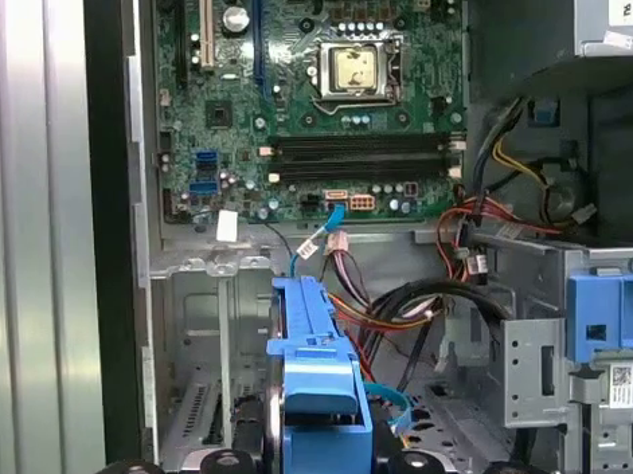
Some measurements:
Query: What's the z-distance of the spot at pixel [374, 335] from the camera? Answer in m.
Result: 0.397 m.
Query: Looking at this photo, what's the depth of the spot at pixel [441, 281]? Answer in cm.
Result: 38.5 cm.
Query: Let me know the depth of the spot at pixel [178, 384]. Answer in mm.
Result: 442 mm.
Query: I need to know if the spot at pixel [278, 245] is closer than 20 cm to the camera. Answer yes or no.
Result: No.
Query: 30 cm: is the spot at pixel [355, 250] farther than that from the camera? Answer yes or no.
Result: Yes.
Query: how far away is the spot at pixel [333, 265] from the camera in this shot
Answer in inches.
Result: 16.9 in.
